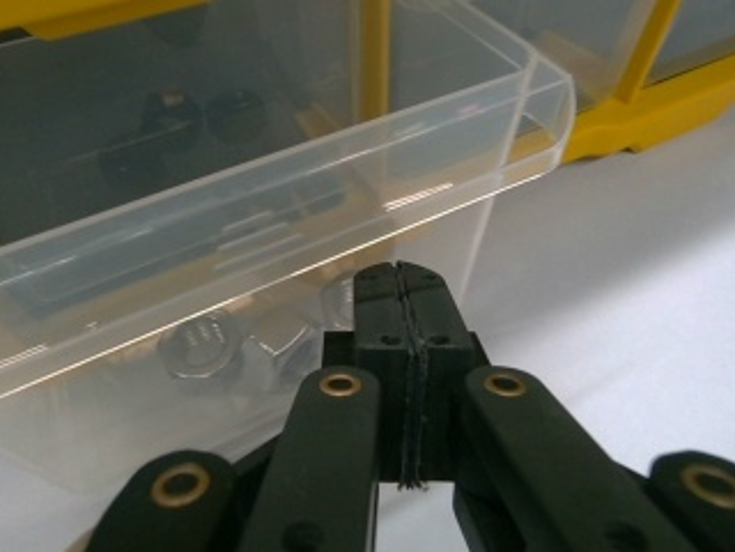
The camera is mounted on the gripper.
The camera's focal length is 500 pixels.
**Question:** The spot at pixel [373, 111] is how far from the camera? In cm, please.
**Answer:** 14.5 cm

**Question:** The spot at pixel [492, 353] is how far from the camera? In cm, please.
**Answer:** 16.9 cm

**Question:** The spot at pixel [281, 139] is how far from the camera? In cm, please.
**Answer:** 14.4 cm

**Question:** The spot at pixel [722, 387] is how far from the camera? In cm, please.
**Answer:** 16.3 cm

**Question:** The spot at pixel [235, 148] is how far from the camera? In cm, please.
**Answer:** 13.9 cm

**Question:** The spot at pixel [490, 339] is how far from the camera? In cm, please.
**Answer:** 17.3 cm

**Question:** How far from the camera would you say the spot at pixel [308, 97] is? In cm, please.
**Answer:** 13.9 cm

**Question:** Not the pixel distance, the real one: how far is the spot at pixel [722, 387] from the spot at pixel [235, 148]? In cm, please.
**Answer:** 16.8 cm

